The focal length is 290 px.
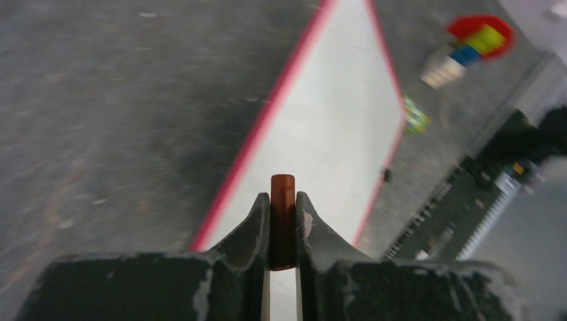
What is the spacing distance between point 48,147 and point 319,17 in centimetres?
38.9

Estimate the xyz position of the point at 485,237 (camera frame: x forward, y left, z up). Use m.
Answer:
(0.568, -0.391, -0.152)

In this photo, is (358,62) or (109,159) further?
(109,159)

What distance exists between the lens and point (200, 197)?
43.2 centimetres

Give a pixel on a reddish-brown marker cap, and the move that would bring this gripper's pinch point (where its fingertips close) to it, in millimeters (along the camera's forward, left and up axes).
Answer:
(282, 221), offset (-48, 0, -3)

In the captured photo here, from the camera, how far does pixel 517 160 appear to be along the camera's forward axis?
567 mm

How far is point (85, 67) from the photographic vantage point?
0.408 metres

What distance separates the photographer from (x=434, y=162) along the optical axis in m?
0.557

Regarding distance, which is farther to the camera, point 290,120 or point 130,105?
point 130,105

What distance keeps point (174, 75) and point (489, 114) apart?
2.063ft

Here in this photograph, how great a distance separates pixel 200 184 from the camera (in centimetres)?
43.4

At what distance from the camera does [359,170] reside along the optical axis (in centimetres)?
41.9

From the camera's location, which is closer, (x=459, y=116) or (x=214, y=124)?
(x=214, y=124)

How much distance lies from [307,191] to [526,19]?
723 millimetres

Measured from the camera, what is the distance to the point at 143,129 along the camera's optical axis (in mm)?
421

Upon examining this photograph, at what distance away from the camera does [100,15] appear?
0.421 meters

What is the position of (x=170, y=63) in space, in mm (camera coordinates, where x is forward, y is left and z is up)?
(441, 180, 151)

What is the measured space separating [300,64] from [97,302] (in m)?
0.261
